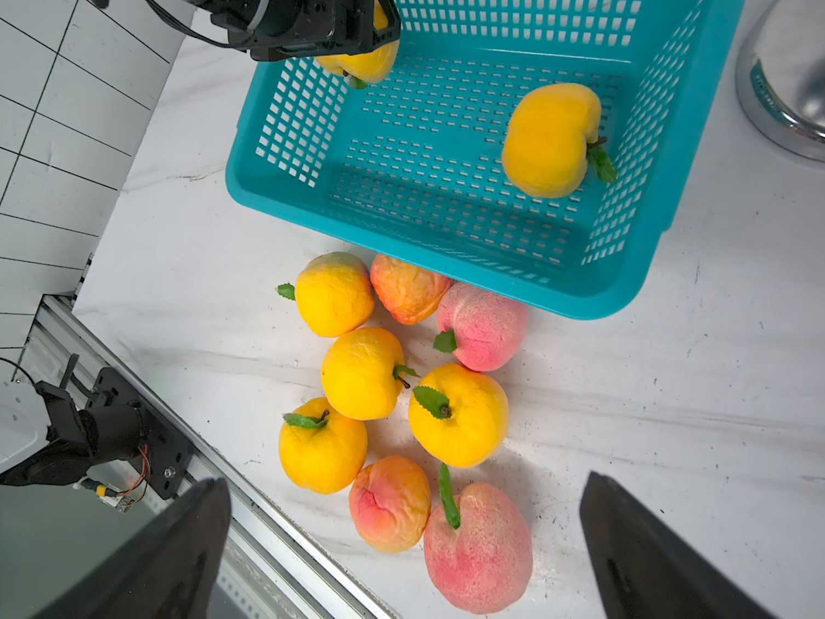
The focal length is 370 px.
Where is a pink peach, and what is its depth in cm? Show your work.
Position in the image: (389, 489)
Opposite edges: (353, 520), (429, 490)
Span in the image = √((429 - 353)² + (520 - 490)²) = 82 px
Actual span ≈ 6.5 cm
Depth = focal length · actual span / span in the image = 370 · 6.5 / 82 = 29.3 cm
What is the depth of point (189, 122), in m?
0.54
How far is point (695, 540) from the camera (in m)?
0.27
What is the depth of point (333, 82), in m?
0.41
